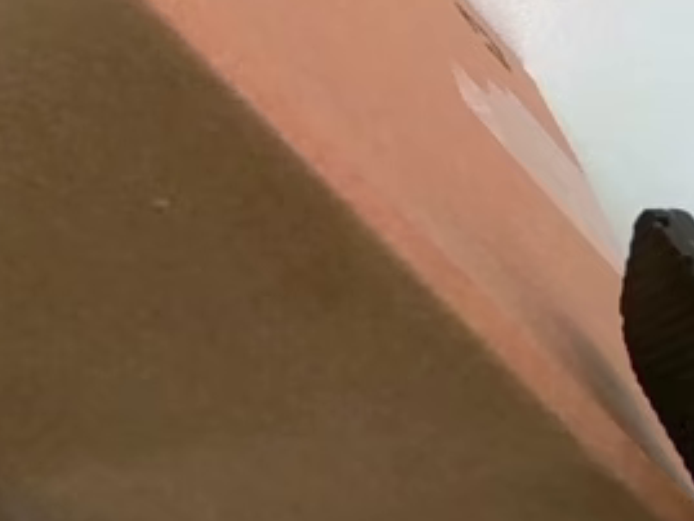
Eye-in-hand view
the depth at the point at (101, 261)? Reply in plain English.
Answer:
The distance between the lens and the point at (101, 261) is 108 millimetres.
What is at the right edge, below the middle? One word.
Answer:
Gripper
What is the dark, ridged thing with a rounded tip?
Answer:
It looks like a finger of the robot's gripper.
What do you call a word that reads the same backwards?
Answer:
A palindrome
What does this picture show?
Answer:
A close-up view of a plain brown surface beside a shiny salmon-coloured one, with a pale area and a black gripper finger beyond.
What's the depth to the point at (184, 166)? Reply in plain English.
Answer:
From where the picture was taken, the point at (184, 166) is about 102 millimetres away.
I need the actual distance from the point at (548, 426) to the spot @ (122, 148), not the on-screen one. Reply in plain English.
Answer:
From the point at (548, 426) to the spot @ (122, 148) it is 51 millimetres.
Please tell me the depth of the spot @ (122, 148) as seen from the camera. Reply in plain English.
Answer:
The z-distance from the camera to the spot @ (122, 148) is 101 millimetres.
